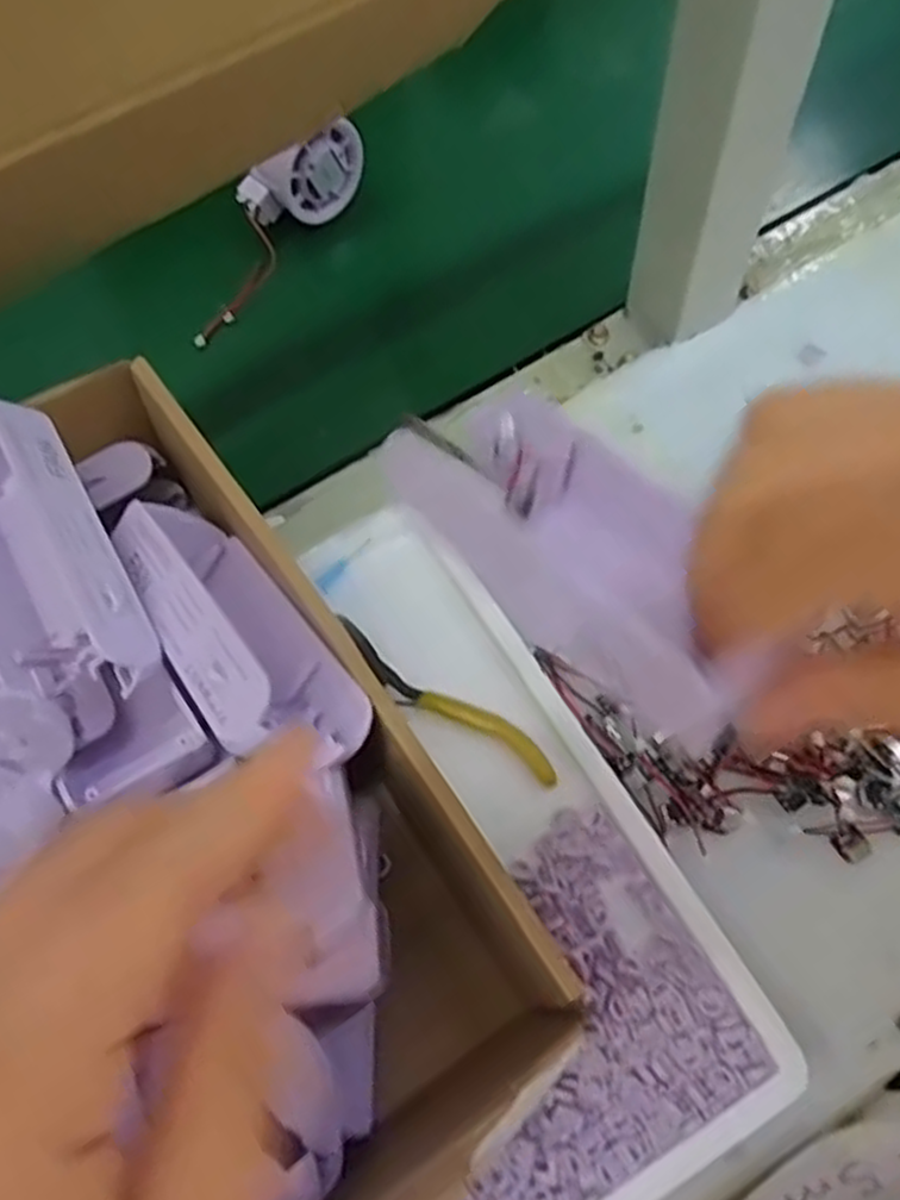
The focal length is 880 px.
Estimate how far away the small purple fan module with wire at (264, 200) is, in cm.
51.9
